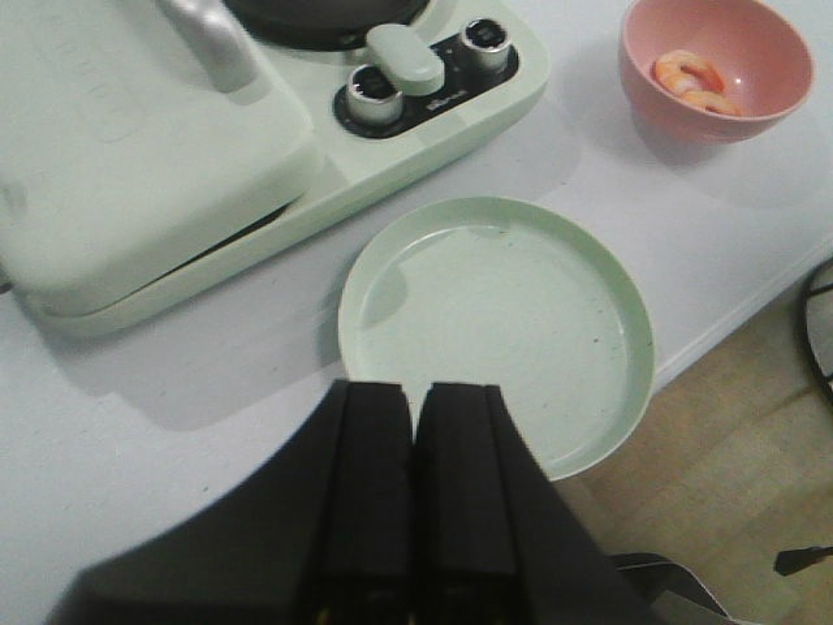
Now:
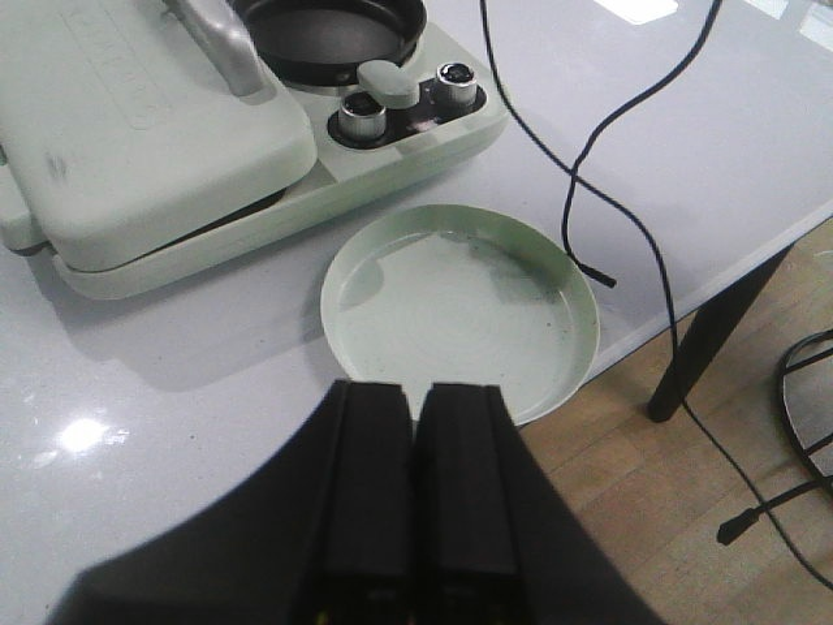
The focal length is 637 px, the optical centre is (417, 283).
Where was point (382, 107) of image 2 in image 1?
[398, 90]
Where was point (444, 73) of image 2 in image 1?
[470, 34]
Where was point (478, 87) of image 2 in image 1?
[511, 49]
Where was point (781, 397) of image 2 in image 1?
[804, 322]
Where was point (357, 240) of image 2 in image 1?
[375, 245]
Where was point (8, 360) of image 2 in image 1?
out of view
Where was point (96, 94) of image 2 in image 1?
[56, 94]
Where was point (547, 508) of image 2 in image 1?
on the gripper
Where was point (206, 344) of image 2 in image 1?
[210, 377]
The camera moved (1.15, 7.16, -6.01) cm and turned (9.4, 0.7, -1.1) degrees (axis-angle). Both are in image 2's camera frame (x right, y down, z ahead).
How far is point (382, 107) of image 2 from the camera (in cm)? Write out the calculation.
In image 1: (398, 90)
Lens distortion: small
With the camera's turn undone = (398, 90) rotated by (-9.4, -0.7, 1.1) degrees = (394, 199)
Disparity in y = 199 - 107 = 92 px
Pixels from centre = 199 - 283 = -84 px
Depth = (focal length * move down - pixels from centre * move ahead) / disparity = (637 * 7.16 - (-84) * (-6.01)) / 92 = (4560.92 - 504.84) / 92 = 4056.08 / 92 = 44.1 cm
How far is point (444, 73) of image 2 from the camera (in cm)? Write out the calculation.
In image 1: (470, 34)
Lens distortion: small
With the camera's turn undone = (470, 34) rotated by (-9.4, -0.7, 1.1) degrees = (463, 149)
Disparity in y = 149 - 73 = 76 px
Pixels from centre = 149 - 283 = -134 px
Depth = (focal length * move down - pixels from centre * move ahead) / disparity = (637 * 7.16 - (-134) * (-6.01)) / 76 = (4560.92 - 805.34) / 76 = 3755.58 / 76 = 49.4 cm
